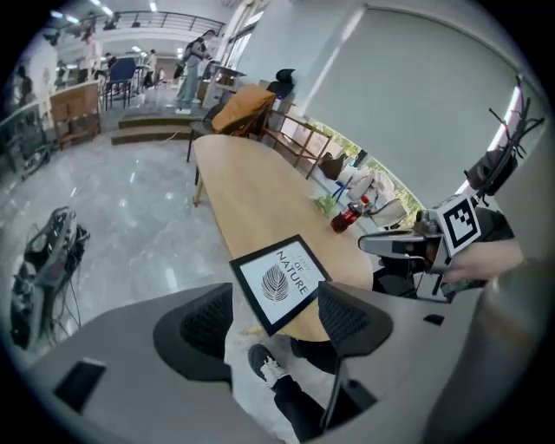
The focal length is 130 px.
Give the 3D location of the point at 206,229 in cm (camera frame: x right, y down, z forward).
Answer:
(-42.8, 5.8, 75.5)

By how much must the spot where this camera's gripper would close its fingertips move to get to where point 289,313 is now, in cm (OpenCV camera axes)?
(1.7, 12.7, 11.2)

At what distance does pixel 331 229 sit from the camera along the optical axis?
1.543ft

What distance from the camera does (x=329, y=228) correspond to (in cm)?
46.8

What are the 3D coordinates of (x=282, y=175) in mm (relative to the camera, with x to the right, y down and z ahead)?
(27, -206, 592)

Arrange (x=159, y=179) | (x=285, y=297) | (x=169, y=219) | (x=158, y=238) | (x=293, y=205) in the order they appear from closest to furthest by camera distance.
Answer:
(x=285, y=297), (x=293, y=205), (x=158, y=238), (x=169, y=219), (x=159, y=179)

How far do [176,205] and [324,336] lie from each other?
1015mm

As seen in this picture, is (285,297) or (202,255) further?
(202,255)

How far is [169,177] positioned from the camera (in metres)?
0.89

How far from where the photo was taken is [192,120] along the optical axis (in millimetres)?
1419

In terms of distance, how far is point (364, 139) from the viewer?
98.9cm

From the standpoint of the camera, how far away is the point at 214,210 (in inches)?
12.56

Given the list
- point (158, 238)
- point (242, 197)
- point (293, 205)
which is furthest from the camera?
point (158, 238)

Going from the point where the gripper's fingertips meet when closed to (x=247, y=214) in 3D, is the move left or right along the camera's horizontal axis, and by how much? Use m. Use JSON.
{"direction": "left", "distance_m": 0.087}

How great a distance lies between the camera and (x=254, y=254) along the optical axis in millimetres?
278

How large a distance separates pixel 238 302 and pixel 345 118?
1.77m

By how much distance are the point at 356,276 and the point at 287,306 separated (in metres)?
0.27

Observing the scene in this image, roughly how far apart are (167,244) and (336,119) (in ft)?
5.91

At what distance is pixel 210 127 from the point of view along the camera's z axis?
2.782ft

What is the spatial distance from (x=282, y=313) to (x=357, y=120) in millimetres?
1572

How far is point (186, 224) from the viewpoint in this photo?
717 mm

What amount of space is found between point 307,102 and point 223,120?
111.1 centimetres

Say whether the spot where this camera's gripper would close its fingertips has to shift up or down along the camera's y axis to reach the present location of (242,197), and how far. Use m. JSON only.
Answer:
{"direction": "up", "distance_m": 0.123}

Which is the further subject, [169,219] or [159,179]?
[159,179]

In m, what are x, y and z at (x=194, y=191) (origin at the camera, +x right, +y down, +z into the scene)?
(-0.625, -0.221, 0.904)

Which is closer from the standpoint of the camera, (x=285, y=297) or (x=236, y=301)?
(x=285, y=297)

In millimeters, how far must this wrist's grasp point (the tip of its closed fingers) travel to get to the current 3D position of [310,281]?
209
